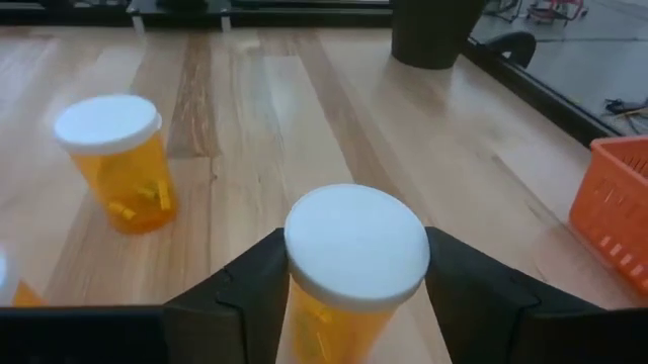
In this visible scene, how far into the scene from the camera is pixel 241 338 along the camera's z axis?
0.061m

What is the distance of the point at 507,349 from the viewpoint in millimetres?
62

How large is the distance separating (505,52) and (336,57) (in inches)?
8.43

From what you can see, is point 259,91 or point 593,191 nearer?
point 593,191

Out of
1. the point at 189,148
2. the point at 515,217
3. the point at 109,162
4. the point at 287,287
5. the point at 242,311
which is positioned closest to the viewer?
the point at 242,311

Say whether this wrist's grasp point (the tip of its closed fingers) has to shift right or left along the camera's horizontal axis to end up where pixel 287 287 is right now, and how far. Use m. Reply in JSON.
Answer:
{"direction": "left", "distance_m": 0.021}

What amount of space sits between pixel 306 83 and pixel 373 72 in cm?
8.6

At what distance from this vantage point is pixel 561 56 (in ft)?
9.244

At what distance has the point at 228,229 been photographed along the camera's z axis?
0.197m

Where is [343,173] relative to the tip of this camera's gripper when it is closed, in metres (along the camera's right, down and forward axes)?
(0.003, -0.027, 0.134)

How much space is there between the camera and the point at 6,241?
0.179 meters

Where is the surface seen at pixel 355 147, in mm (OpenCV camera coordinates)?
(25, -30, 268)

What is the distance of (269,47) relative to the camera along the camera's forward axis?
408 millimetres

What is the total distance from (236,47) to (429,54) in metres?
0.233

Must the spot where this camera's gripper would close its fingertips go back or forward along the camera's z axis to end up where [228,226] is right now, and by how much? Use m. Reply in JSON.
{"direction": "forward", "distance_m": 0.089}

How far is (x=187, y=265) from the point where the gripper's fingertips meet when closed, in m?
0.112

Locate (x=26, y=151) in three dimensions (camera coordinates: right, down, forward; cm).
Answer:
(-21.4, -2.4, 23.3)

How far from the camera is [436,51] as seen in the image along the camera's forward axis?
0.379m

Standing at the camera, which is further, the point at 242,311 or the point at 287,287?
the point at 287,287

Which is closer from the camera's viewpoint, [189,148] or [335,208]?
[335,208]

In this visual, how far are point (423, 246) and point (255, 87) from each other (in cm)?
27.9

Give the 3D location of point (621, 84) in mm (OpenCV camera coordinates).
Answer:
(2248, -760, 2473)

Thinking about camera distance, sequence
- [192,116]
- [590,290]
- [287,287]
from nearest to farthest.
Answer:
[287,287] → [590,290] → [192,116]

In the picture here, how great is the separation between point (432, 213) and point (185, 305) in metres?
0.189

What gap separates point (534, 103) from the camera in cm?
34.5

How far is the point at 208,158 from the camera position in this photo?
0.799 ft

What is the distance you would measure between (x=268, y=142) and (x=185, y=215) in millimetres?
92
